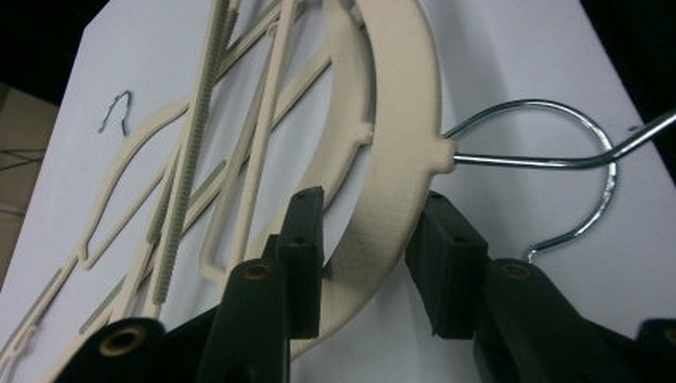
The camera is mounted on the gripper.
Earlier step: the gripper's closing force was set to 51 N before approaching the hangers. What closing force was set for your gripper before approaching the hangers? 51 N
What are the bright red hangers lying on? The hangers are cream, not red; they're on a white surface.
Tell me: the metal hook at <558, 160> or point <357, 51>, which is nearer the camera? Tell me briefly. The metal hook at <558, 160> is closer to the camera.
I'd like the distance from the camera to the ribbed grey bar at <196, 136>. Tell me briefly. Its depth is about 0.176 metres.
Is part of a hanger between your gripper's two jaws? Yes, the curved part of a cream hanger is between the jaws.
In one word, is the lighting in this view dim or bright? Dim
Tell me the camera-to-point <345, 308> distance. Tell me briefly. Roughly 0.087 metres.
